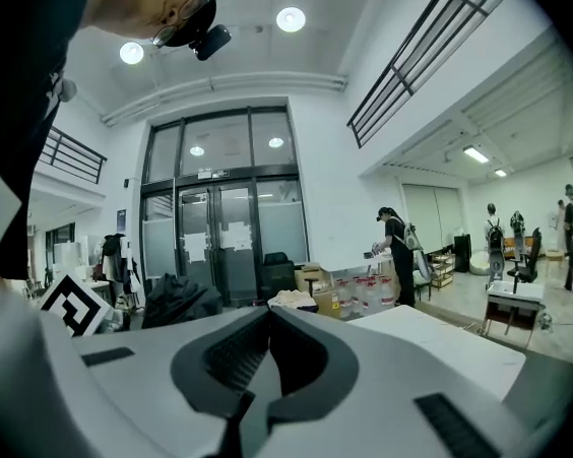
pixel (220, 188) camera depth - 2.91 m.
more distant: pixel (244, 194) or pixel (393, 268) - Pixel (244, 194).
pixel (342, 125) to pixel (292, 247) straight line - 3.01 m.
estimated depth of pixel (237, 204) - 2.92 m.
